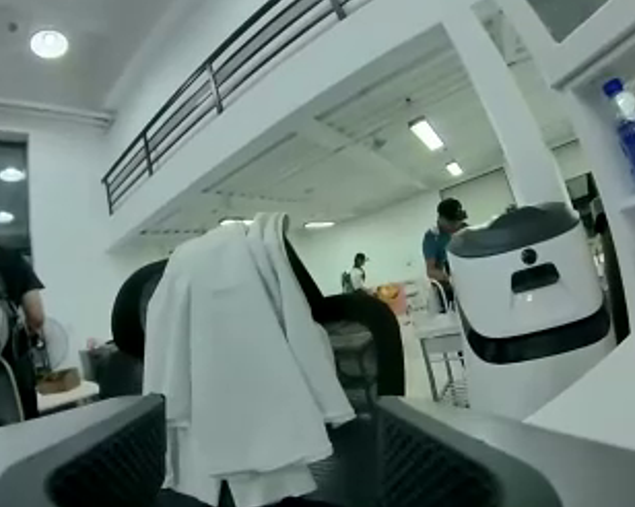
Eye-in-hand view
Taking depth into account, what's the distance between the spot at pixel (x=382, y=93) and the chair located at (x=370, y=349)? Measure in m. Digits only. 3.15
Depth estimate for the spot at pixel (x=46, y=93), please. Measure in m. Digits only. 3.56
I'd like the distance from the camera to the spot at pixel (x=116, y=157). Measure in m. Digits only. 4.31
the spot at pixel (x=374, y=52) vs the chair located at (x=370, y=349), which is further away spot at pixel (x=374, y=52)
